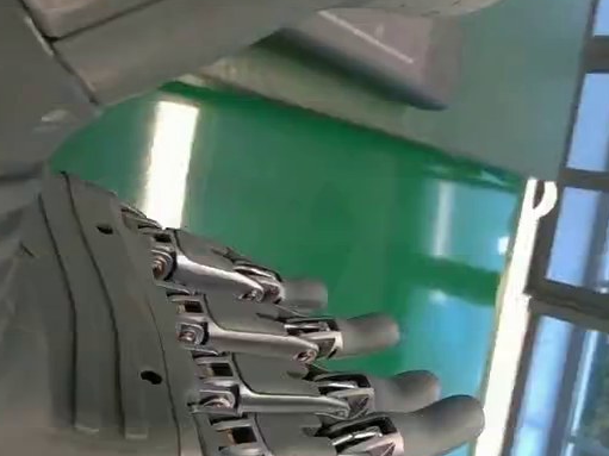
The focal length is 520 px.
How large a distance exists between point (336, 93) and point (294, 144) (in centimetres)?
5.1

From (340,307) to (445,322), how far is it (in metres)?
0.223

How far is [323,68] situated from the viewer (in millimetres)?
320

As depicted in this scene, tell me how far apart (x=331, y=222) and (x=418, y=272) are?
16.7 centimetres

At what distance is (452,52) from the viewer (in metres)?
0.365

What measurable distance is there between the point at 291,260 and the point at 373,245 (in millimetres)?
106

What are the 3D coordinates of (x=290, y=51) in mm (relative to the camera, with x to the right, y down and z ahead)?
(-7, -99, 292)

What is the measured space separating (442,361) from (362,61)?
0.453m

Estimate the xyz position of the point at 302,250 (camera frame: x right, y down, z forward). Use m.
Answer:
(0.000, 0.017, 0.403)

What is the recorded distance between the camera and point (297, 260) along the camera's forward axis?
1.322 feet

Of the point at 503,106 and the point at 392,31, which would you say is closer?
the point at 392,31

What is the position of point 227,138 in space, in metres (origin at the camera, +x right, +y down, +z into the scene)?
(-0.047, -0.056, 0.331)

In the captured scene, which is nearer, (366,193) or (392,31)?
(392,31)

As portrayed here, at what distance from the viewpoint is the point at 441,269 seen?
58.6 cm

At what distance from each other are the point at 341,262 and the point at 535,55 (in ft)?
1.090

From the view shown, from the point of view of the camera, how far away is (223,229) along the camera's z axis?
0.345 m

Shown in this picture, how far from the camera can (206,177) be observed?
32.8 cm

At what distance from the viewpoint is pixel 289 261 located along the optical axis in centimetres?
39.6

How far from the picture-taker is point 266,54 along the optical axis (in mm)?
294

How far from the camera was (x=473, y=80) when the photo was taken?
463 millimetres

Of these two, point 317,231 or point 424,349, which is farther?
point 424,349
